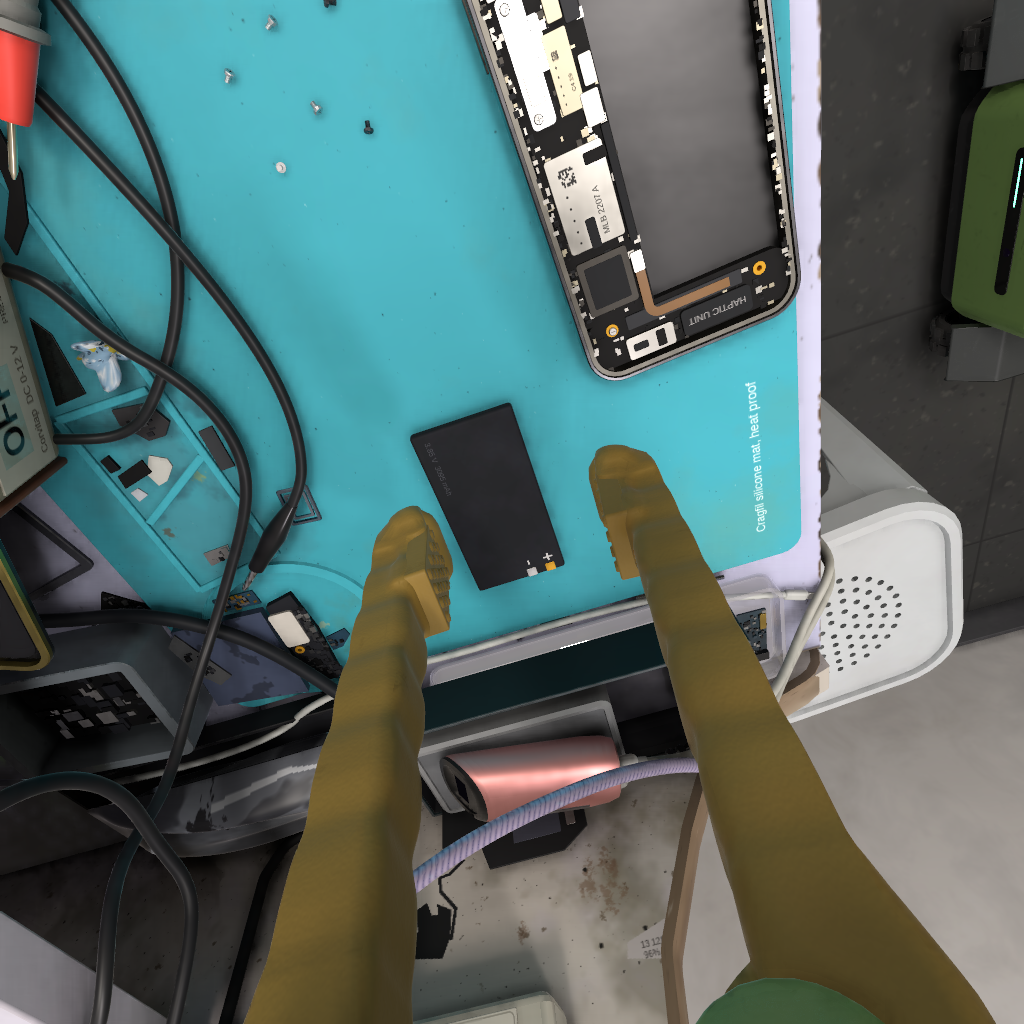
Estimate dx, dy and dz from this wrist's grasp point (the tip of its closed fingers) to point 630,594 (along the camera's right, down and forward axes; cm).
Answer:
(5.1, 3.5, 8.9)

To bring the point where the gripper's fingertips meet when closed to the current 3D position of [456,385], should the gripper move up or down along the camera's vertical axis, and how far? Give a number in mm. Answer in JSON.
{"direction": "up", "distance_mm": 45}

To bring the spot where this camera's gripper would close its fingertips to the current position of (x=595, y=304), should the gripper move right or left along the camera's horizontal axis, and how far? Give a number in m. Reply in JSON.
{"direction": "right", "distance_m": 0.024}

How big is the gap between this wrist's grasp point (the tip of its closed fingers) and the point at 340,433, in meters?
0.076

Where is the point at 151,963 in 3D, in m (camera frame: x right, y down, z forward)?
(-0.166, 0.208, 0.270)

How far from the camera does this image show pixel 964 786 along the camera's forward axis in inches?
45.49

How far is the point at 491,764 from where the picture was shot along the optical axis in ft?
0.789

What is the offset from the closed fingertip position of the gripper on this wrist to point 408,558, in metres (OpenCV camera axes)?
(-0.028, 0.010, -0.025)

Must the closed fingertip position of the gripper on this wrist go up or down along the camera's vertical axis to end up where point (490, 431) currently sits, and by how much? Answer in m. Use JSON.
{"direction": "up", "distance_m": 0.030}

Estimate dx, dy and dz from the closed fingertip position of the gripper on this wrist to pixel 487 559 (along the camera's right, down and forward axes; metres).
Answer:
(-0.012, 0.017, 0.064)

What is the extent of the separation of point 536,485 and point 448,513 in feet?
0.116

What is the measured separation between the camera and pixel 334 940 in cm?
6.3

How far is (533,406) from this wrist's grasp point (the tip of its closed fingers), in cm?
5.3

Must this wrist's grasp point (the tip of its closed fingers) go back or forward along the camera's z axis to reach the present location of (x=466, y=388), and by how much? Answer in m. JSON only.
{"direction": "forward", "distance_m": 0.028}

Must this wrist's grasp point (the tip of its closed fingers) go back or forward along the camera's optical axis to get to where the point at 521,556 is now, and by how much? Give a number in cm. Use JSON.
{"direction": "forward", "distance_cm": 6.5}

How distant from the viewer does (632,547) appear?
137 mm

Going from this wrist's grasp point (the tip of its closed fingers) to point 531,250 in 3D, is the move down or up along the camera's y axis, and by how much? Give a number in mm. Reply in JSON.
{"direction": "up", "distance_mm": 82}

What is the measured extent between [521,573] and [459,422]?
73 mm

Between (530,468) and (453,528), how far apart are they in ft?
0.128

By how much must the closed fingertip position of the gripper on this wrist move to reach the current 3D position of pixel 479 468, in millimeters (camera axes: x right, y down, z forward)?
(-14, -18, 41)
